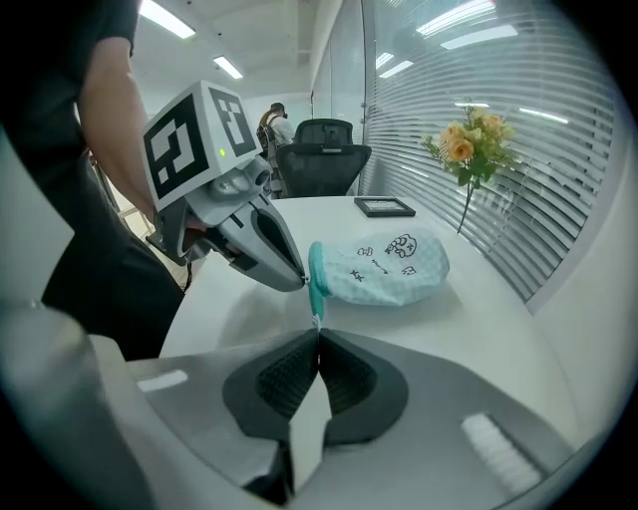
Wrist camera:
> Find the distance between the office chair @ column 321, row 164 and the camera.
75.4 centimetres
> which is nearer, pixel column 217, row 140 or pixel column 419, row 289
pixel column 217, row 140
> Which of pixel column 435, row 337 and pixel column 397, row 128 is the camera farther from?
pixel column 397, row 128
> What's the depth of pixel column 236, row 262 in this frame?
12.2 centimetres
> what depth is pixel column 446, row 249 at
27.9 centimetres
